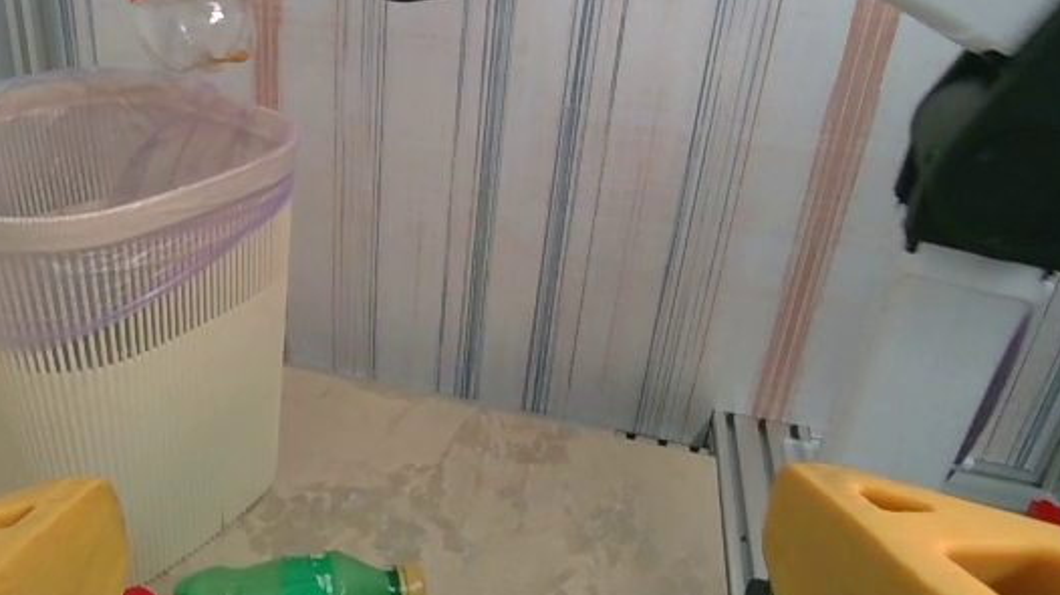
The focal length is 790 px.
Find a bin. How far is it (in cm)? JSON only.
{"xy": [97, 343], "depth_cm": 45.1}
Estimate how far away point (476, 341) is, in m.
0.82
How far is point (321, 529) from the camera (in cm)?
61.3
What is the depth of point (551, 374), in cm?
81.2
